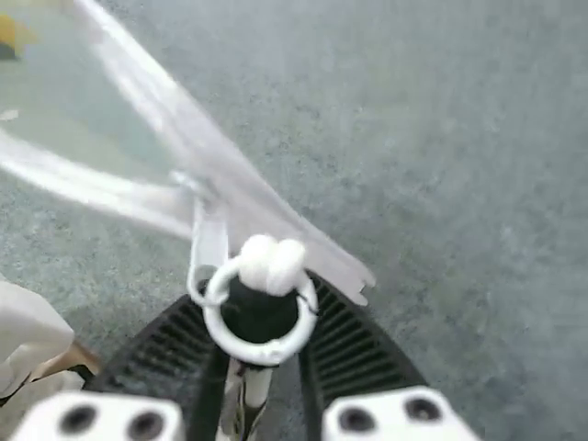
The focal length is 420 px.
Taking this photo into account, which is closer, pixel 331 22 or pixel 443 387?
pixel 443 387

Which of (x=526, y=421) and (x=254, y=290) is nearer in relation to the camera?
(x=254, y=290)

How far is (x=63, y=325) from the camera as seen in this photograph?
0.251 m

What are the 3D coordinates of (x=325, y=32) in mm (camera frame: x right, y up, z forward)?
(34, 169, 386)

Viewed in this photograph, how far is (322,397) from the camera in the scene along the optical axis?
0.085 m

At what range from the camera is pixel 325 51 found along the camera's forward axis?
37.6 cm

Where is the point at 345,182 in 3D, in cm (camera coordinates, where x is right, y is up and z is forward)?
(4.4, 2.5, 31.8)

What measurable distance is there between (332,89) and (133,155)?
6.85 inches

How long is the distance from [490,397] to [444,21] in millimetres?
316

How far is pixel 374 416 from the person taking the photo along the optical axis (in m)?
0.075

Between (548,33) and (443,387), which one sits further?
(548,33)

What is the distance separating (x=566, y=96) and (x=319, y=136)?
0.204 meters

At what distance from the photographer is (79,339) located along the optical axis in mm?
278

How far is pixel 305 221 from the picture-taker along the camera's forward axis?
0.305 m

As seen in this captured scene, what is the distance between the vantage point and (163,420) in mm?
74

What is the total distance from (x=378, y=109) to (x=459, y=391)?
217mm

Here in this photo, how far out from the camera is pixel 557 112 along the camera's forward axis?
1.096ft

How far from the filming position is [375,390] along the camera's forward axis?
0.276 feet

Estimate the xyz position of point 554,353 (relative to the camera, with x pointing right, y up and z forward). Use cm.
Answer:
(16.4, -8.5, 25.8)

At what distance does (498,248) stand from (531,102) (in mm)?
136

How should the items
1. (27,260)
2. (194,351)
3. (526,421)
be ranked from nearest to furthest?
(194,351) < (526,421) < (27,260)

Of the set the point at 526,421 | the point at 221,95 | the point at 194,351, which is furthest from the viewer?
the point at 221,95

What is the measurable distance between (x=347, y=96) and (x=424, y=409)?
1.009ft
